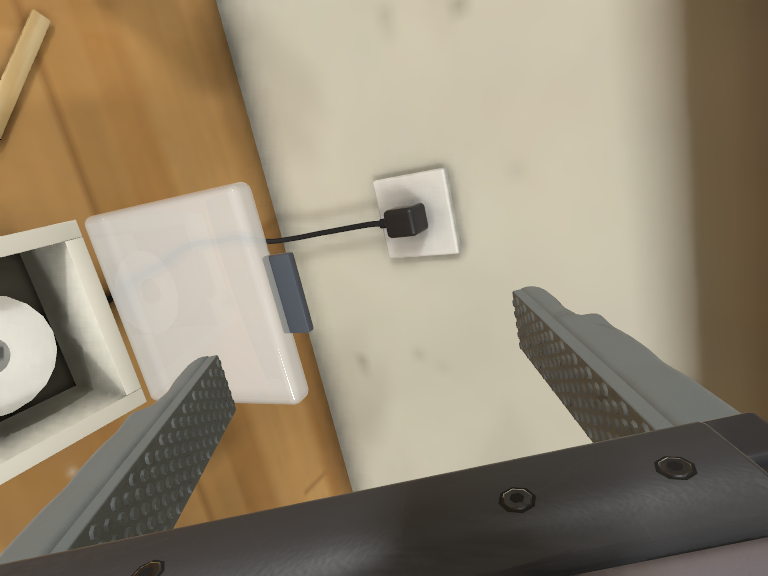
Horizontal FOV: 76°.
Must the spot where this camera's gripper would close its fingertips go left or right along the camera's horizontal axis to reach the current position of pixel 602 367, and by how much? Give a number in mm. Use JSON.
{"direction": "right", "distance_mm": 56}

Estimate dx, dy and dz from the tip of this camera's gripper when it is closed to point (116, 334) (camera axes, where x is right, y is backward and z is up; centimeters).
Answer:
(-18.6, -16.5, -0.9)

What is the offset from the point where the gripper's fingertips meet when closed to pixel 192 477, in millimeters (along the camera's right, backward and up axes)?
(-51, 40, -32)

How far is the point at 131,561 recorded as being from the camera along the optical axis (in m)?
0.069

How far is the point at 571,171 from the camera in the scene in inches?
15.91

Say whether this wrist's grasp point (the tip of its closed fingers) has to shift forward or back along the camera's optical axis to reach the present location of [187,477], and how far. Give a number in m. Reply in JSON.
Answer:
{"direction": "back", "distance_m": 0.044}

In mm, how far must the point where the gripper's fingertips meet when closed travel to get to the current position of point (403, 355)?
395

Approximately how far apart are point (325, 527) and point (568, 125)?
39.8 centimetres

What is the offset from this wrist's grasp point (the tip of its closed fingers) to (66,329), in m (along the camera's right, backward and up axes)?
(-0.237, -0.188, -0.008)

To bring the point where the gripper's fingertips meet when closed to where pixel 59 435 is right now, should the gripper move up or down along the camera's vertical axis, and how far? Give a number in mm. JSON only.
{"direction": "down", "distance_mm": 72}

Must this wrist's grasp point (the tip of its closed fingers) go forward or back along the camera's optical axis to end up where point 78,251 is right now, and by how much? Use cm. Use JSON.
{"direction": "forward", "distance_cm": 14.6}

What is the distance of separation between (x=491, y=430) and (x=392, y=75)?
1.258 ft

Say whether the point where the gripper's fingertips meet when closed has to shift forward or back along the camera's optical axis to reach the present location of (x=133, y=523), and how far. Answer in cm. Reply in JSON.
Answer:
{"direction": "back", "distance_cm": 7.1}

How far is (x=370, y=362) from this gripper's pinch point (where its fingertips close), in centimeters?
42.9

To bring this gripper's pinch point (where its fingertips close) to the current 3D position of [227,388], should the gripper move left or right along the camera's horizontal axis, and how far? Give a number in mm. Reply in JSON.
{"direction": "left", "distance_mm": 54}

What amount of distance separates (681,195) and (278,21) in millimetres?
418

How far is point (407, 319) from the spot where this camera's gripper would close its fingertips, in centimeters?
37.0

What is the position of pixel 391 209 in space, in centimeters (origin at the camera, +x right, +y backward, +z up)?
(0.7, -47.3, 7.6)

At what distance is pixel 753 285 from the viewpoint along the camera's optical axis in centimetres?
36.3

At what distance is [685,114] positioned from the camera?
1.147 ft
